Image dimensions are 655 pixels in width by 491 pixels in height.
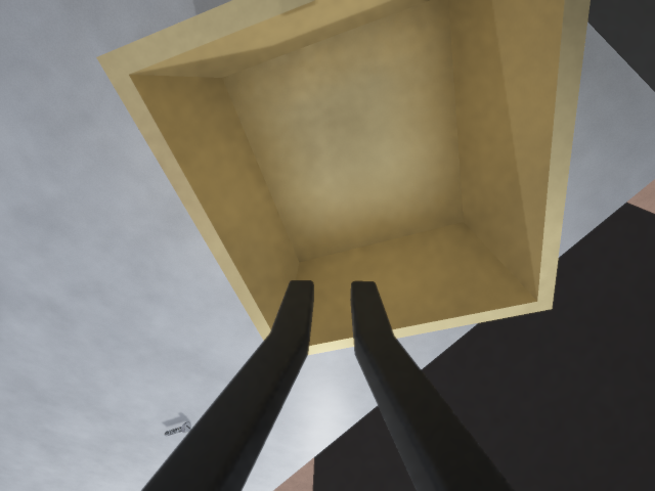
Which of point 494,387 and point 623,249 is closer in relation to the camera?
point 623,249

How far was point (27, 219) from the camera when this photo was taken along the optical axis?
21.6 cm

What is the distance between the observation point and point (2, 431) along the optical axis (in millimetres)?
373

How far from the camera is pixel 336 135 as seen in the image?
0.18 metres

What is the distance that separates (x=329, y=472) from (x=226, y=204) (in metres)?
1.04

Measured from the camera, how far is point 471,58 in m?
0.14

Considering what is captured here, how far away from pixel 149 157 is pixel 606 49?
0.28 metres

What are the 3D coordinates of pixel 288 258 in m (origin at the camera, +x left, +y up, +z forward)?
(0.028, -0.009, 0.202)

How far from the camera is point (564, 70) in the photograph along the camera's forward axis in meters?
0.09

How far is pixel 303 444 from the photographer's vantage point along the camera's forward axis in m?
0.38

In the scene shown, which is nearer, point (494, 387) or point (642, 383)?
point (642, 383)

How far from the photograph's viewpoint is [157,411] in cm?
34.4

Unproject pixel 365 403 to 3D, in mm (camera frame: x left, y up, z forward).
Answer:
(-45, -184, 329)

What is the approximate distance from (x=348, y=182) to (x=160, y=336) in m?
0.24

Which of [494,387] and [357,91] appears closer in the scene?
[357,91]

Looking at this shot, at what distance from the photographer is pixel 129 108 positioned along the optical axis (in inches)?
3.70

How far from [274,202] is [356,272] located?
7.7 centimetres
